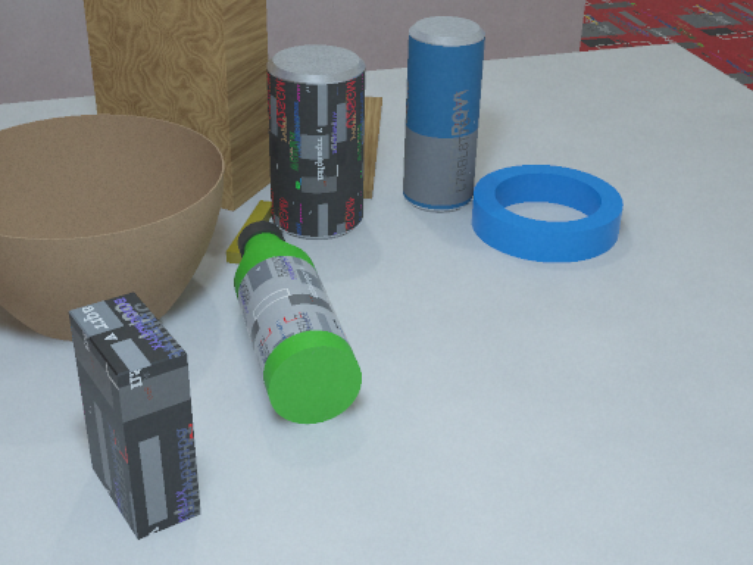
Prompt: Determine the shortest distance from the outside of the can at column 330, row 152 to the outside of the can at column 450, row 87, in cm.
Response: 3.7

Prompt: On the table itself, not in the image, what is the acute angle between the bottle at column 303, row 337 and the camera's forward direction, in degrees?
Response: 16

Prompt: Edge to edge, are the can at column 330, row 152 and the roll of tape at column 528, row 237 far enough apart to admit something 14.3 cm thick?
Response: no

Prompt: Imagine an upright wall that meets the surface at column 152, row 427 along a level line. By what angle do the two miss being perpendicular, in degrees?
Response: 90

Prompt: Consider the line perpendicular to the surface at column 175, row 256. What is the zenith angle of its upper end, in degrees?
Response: 74

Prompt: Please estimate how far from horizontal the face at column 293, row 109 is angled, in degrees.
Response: 90

